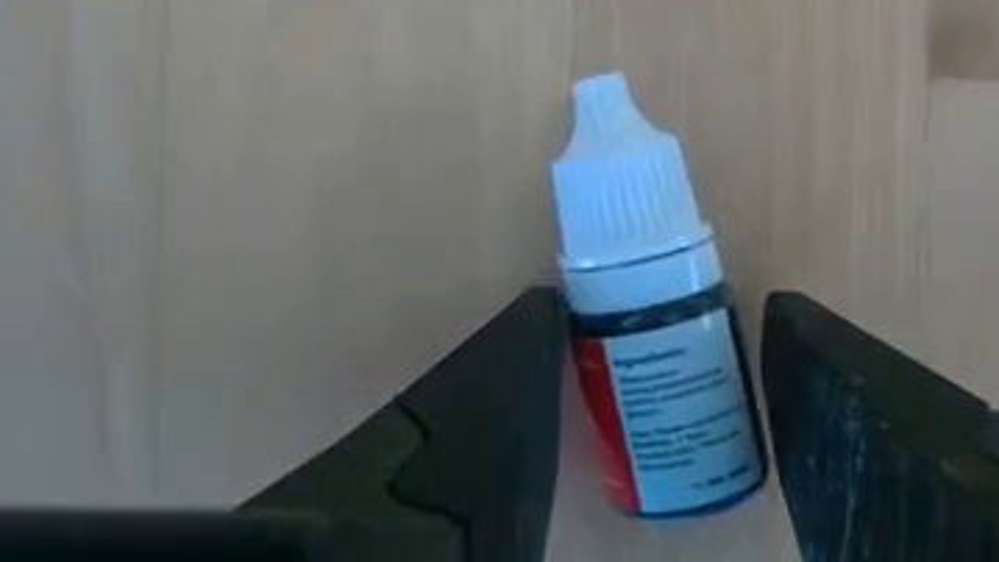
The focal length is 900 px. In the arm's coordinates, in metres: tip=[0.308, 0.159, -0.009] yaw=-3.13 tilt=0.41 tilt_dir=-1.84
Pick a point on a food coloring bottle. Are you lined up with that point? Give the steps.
Food coloring bottle: pixel (649, 365)
Spot straight below the gripper: (663, 346)
Offset right in the image ≈ -0.005 m
Offset up in the image ≈ 0.000 m
Image right, in the arm's axes = (cos(yaw), sin(yaw)) = (cos(-3.13), sin(-3.13)) = (-1.000, -0.012)
Image up, in the arm's axes = (-sin(yaw), cos(yaw)) = (0.012, -1.000)
Move = offset right * image right + offset up * image up = -0.005 * (-1.000, -0.012) + 0.000 * (0.012, -1.000) = (0.005, 0.000) m
Goal = tip + move = (0.308, 0.159) + (0.005, 0.000) = (0.313, 0.159) m
Distance to move = sqrt(0.005^2 + 0.000^2) = 0.005 m
Lined up (within 0.02 m)? 0.005 < 0.02, so yes
